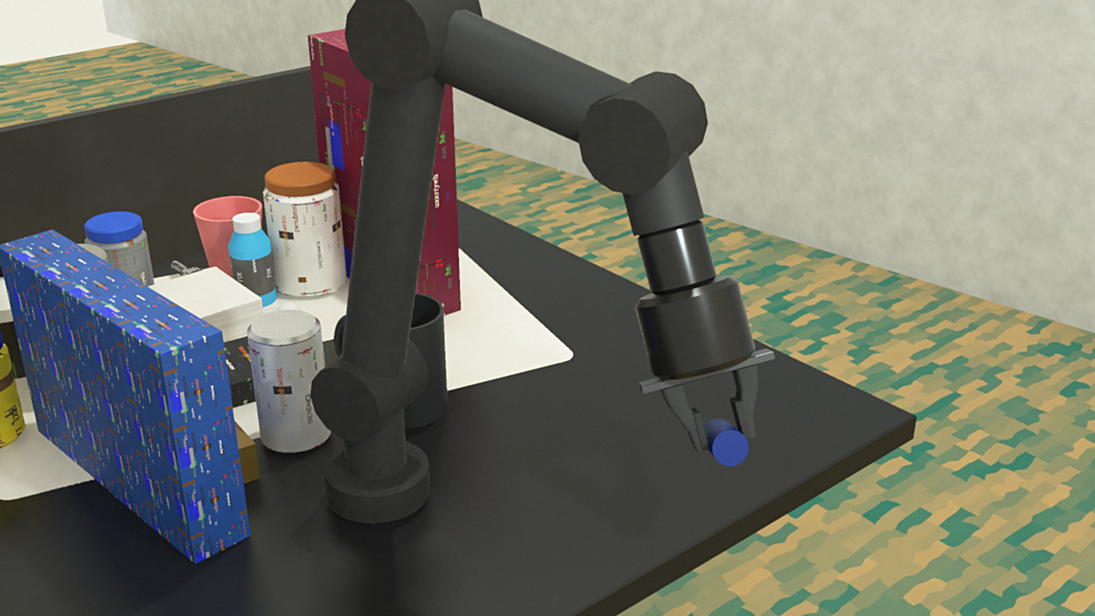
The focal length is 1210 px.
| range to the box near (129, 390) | 96 cm |
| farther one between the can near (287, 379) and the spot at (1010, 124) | The spot at (1010, 124) |
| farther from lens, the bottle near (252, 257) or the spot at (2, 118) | The spot at (2, 118) |
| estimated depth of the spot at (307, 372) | 109 cm |
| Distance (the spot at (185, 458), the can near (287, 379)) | 16 cm |
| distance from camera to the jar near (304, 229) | 138 cm |
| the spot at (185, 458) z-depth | 94 cm |
